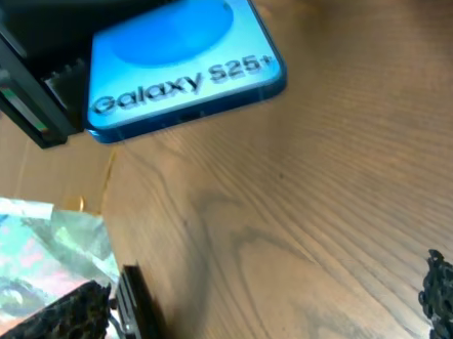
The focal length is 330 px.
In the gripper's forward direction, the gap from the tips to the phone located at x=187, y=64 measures 57 millimetres.
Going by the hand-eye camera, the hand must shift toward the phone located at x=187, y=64 up.
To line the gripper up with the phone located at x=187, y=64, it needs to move 25 millimetres left.
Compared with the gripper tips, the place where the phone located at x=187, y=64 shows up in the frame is higher.
